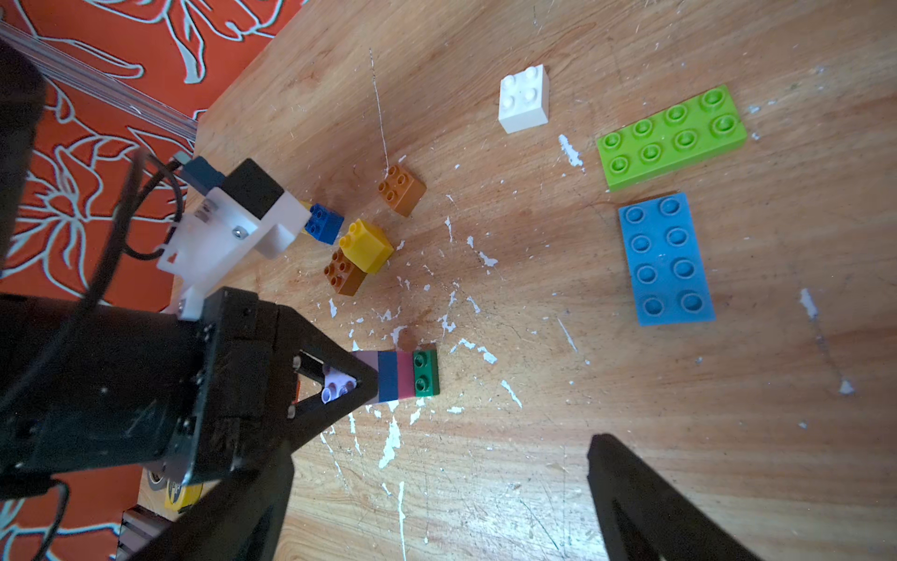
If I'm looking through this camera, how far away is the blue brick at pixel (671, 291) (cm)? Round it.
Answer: 16
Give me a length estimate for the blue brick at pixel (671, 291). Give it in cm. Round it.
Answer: 6
